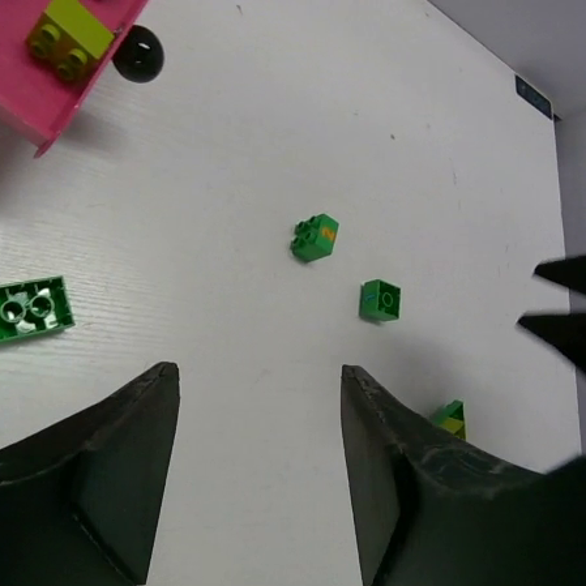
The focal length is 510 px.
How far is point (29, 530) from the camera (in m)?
0.062
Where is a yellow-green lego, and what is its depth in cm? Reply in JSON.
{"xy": [69, 38], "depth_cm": 25.8}
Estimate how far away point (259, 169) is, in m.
0.441
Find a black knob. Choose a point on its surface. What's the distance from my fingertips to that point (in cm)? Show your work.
Where the fingertips would meet: at (257, 375), depth: about 14.9 cm
Black knob: at (138, 58), depth: about 28.9 cm
Ahead = object depth - fingertip depth = 28.9 - 14.9 = 14.0 cm
Right of the fingertips: about -7.3 cm
Down from the fingertips: about -16.5 cm
Total distance = sqrt(ahead^2 + right^2 + down^2) = sqrt(14.0^2 + (-7.3)^2 + (-16.5)^2) = 22.8 cm
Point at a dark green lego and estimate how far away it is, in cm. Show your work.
Pixel: (29, 307)
Edge pixels: (21, 282), (30, 336)
Span in the image = sqrt((30 - 21)^2 + (336 - 282)^2) = 55 px
Actual span: about 3.2 cm
Distance from the camera = focal length * actual span / span in the image = 510 * 3.2 / 55 = 29.7 cm
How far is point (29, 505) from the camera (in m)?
0.062
